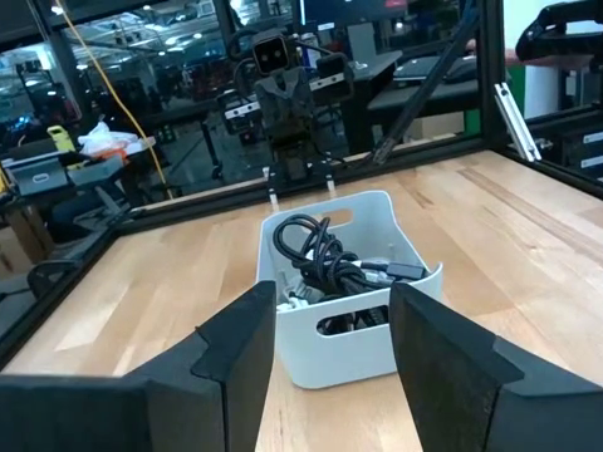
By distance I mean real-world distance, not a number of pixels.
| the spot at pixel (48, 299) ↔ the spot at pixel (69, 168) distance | 66in |
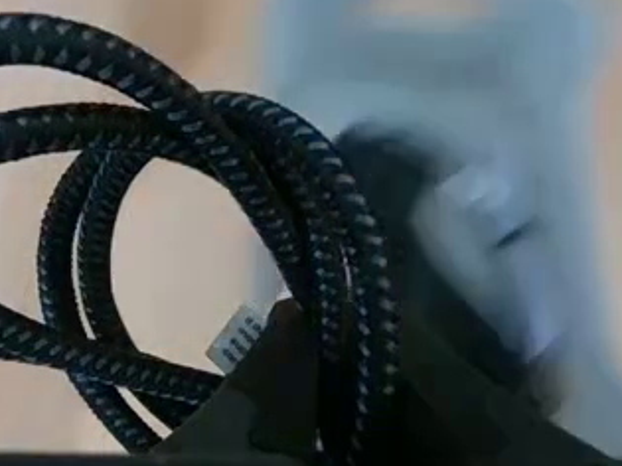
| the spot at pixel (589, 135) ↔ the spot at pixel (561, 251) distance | 3in |
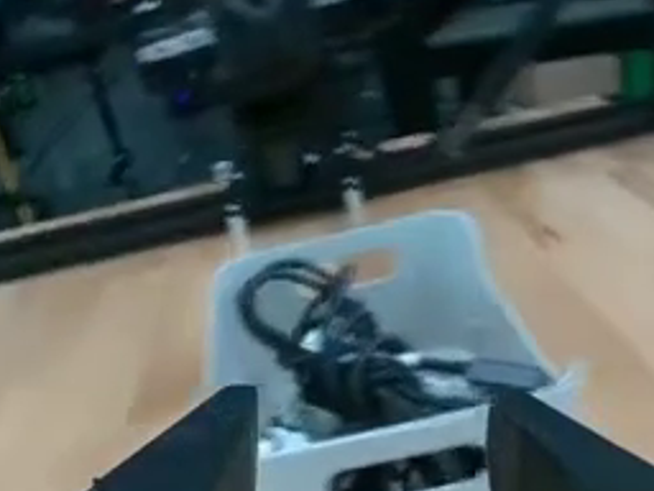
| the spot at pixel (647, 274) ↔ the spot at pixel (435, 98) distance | 25in |
